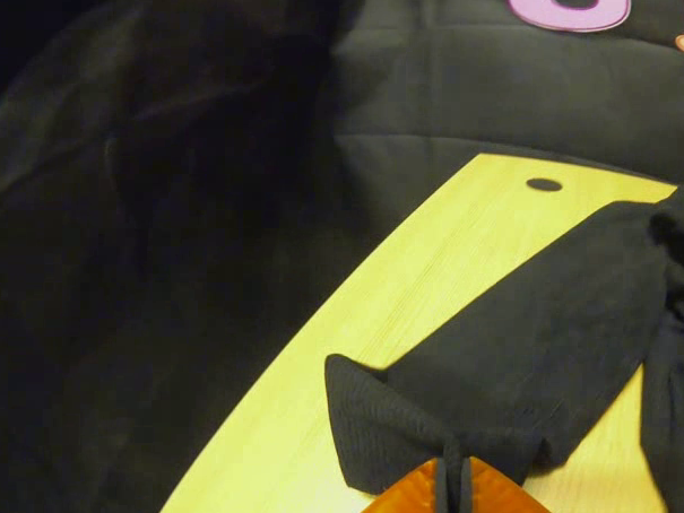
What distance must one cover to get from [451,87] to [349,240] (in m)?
0.491

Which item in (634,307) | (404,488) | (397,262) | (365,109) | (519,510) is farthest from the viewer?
(365,109)

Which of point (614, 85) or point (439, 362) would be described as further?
point (614, 85)

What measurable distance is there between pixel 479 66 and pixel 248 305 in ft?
2.335

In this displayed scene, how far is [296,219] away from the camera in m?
0.753

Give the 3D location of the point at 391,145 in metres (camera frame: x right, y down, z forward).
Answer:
(0.099, -0.299, 0.808)

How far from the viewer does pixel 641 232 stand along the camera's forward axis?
0.862ft

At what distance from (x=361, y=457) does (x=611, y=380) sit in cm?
15.4

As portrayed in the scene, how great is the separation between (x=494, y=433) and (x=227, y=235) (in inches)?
20.80

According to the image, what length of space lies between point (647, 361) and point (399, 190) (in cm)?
75.0

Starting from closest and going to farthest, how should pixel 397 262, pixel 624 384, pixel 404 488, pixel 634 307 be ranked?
pixel 404 488, pixel 624 384, pixel 634 307, pixel 397 262

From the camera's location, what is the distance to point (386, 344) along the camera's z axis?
226mm

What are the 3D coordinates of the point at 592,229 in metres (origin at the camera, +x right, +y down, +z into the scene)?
(0.238, -0.039, 0.286)

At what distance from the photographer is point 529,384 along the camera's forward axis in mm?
168

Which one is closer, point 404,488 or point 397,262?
point 404,488

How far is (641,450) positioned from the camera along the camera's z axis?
0.110 meters

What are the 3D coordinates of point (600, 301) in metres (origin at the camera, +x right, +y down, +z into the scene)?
(0.182, 0.031, 0.204)

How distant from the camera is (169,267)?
1.540 feet

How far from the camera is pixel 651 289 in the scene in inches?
7.54

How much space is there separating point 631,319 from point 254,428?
0.263 meters

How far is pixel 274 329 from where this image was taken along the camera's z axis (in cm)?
69.4

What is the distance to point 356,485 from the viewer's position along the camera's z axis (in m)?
0.136
